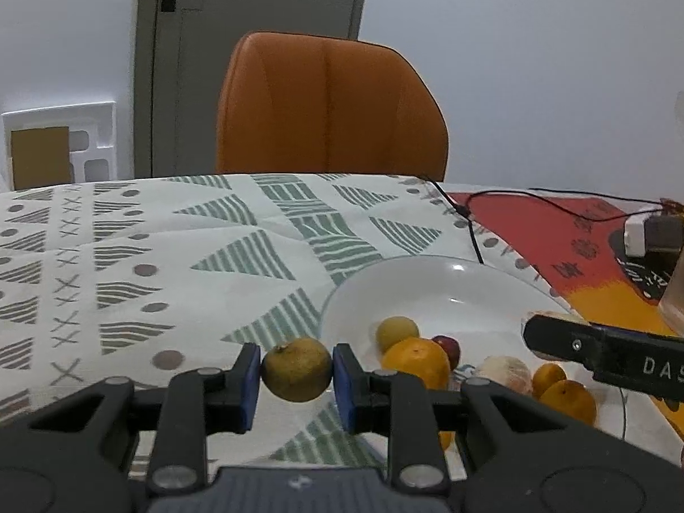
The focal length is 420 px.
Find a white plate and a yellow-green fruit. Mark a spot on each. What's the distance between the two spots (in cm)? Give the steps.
White plate: pixel (474, 303), depth: about 29.1 cm
Yellow-green fruit: pixel (298, 367), depth: about 13.0 cm
Gap across the image: about 12.9 cm
Depth gap = 29.1 - 13.0 = 16.1 cm
Total distance = sqrt(gap across the image^2 + depth gap^2) = sqrt(12.9^2 + 16.1^2) = 20.6 cm
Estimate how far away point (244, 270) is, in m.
0.317
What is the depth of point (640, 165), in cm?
62.4
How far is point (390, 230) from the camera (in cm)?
40.6
